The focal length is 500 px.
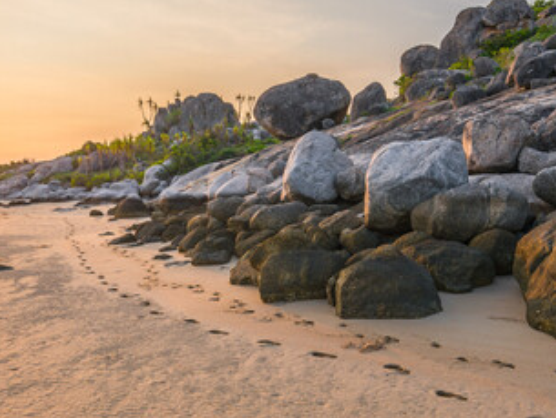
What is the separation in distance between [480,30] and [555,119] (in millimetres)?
30141

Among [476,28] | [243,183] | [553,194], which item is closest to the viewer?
[553,194]

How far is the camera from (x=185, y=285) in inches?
349

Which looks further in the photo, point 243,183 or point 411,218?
point 243,183

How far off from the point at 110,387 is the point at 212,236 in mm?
7549

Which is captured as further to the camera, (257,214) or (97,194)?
(97,194)

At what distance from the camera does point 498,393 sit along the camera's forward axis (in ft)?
13.5

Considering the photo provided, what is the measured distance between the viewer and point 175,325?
6.37 m

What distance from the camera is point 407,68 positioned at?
133 ft

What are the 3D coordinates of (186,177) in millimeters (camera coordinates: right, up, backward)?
(-5122, 1779, -28604)

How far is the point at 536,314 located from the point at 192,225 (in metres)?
9.86

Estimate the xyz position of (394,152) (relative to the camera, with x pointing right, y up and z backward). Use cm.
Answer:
(238, 115, -1010)

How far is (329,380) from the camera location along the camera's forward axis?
4.49 meters

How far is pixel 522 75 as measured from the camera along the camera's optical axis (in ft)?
60.5

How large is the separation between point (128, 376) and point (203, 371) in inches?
26.6

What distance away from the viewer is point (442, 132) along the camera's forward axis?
17.3 meters

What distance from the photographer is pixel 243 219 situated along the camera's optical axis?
12228 mm

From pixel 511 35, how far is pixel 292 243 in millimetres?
29623

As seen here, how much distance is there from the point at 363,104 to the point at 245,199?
18495 millimetres

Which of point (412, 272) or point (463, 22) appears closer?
point (412, 272)

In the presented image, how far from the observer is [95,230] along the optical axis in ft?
62.4

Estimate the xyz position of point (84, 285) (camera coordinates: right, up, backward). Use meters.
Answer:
(-3.40, -1.35, -9.03)

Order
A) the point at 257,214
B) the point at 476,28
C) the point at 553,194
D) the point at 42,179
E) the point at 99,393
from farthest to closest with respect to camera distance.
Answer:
the point at 42,179 → the point at 476,28 → the point at 257,214 → the point at 553,194 → the point at 99,393
